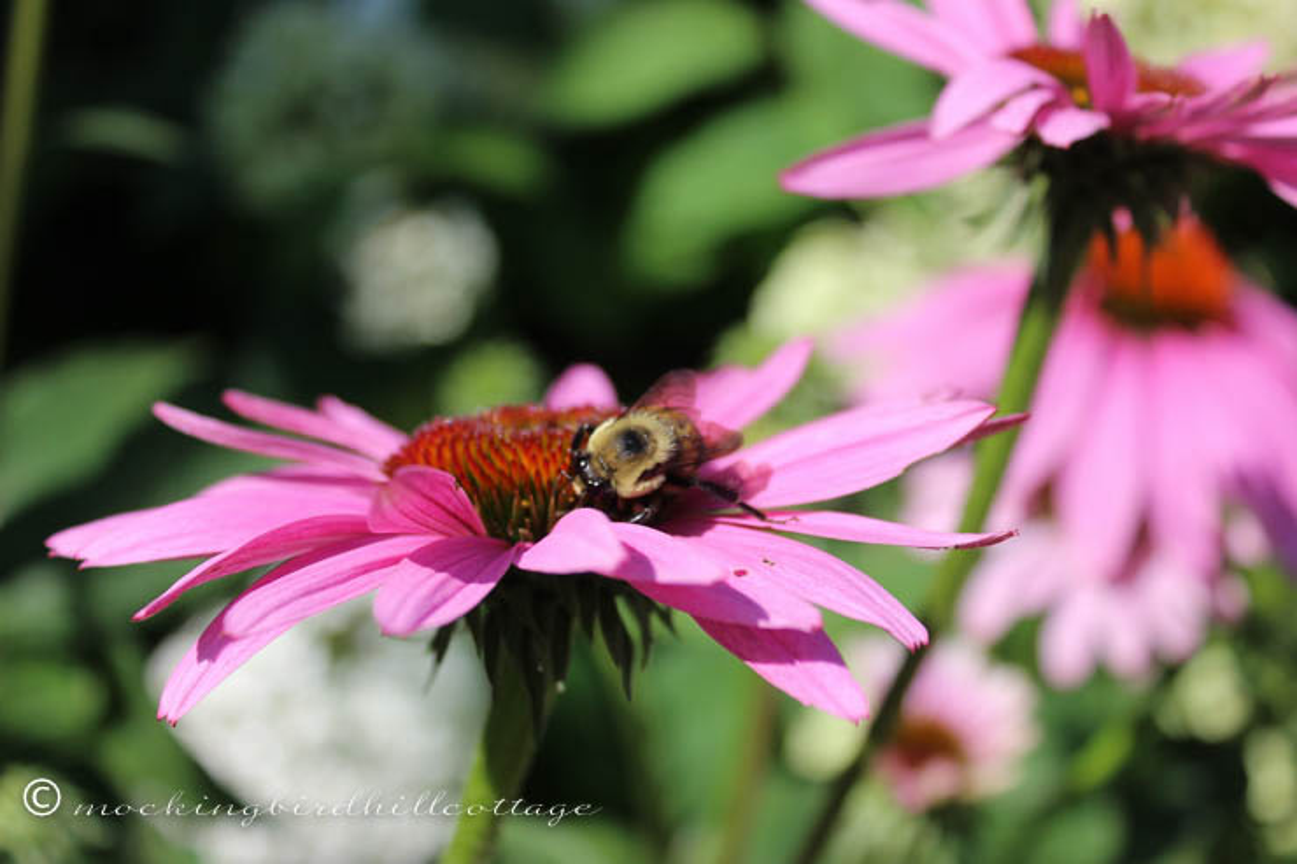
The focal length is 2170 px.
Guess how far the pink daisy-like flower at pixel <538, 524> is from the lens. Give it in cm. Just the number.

24.4

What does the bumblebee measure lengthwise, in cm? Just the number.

1.9

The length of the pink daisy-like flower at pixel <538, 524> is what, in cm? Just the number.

10.1

